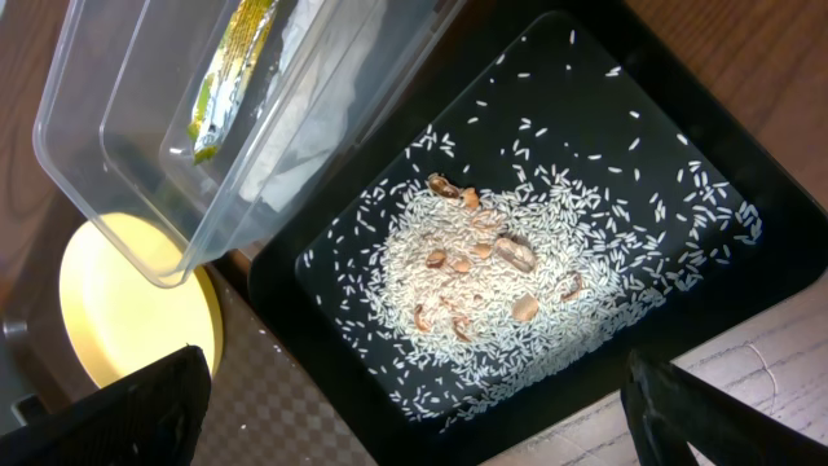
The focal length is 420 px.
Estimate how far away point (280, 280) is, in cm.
30.2
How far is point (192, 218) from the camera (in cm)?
28.0
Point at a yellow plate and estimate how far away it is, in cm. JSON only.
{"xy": [133, 321], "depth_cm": 37.9}
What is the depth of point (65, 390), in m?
0.444
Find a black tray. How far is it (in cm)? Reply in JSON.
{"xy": [778, 266], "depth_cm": 20.1}
